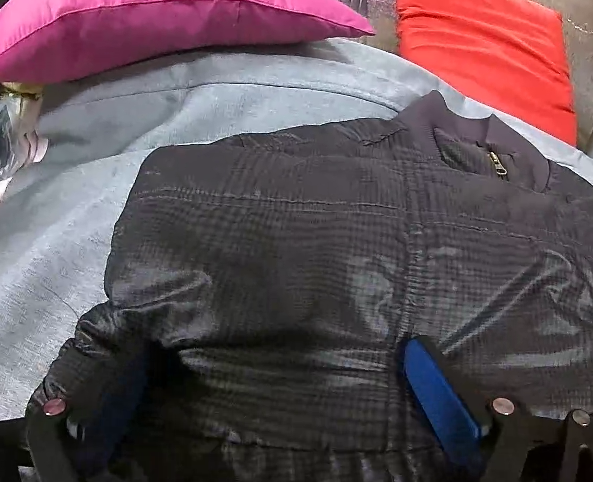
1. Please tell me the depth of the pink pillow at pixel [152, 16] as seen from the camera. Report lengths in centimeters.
about 20.7 centimeters
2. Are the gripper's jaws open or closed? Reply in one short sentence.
The gripper's jaws are open.
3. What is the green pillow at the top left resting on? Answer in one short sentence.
The pillow at the top left is pink, not green, and it rests on the grey fabric.
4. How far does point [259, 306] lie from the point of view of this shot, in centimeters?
about 10.7 centimeters
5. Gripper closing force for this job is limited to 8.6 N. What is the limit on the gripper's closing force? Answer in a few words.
8.6 N
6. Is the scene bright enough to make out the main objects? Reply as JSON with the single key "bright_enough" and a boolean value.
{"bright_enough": true}
